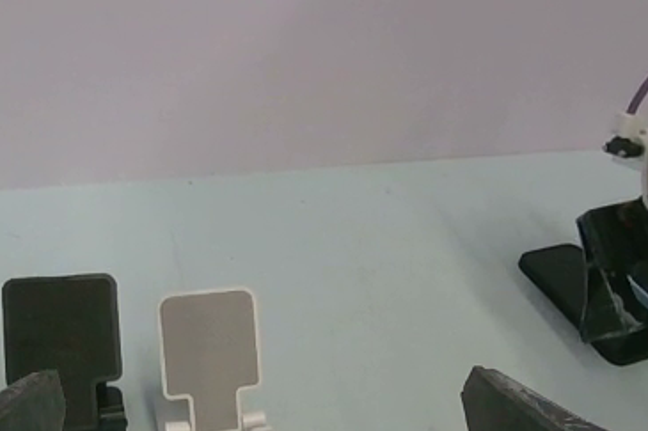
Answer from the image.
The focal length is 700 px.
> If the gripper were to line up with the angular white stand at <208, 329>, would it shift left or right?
left
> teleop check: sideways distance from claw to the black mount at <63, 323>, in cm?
12.5 centimetres left
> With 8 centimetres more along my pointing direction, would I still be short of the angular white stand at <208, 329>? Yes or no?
yes
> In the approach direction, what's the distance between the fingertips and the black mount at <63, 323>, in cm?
about 17.0 centimetres
